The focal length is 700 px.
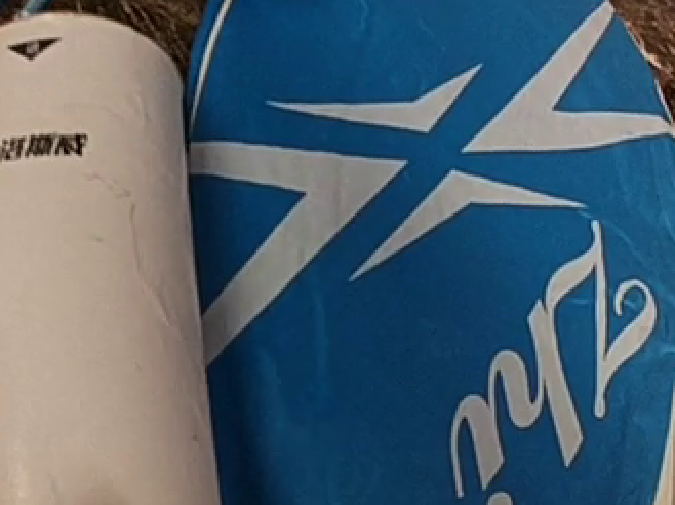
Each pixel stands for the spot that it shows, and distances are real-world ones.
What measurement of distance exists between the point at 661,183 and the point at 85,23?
235 mm

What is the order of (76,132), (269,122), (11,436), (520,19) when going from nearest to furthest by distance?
(11,436), (76,132), (269,122), (520,19)

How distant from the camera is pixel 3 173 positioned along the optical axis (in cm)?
13.7

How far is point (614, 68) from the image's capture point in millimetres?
299

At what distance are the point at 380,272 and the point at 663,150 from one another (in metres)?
0.154

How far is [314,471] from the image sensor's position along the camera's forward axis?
0.596 ft

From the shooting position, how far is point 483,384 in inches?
8.32

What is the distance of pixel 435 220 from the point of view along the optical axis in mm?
237

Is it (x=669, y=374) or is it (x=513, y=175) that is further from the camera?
(x=513, y=175)

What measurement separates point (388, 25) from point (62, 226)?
181mm

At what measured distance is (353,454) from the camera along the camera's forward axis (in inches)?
7.38

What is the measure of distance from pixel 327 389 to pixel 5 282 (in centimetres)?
9.6

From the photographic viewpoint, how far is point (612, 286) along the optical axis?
24.7 centimetres

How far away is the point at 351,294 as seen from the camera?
0.210 m

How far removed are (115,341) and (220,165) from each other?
0.311ft

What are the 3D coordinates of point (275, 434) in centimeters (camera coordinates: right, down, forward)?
(-1.6, 4.8, 18.2)

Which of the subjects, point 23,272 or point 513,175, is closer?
point 23,272

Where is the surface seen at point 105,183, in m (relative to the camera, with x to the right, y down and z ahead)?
(-0.049, -0.014, 0.142)

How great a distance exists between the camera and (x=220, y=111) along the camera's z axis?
22.3 cm

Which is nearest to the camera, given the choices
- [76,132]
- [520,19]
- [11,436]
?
[11,436]

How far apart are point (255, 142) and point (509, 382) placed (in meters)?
0.111

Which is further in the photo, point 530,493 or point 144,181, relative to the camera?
point 530,493

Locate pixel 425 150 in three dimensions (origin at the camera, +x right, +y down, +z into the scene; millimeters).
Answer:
(32, -36, 250)
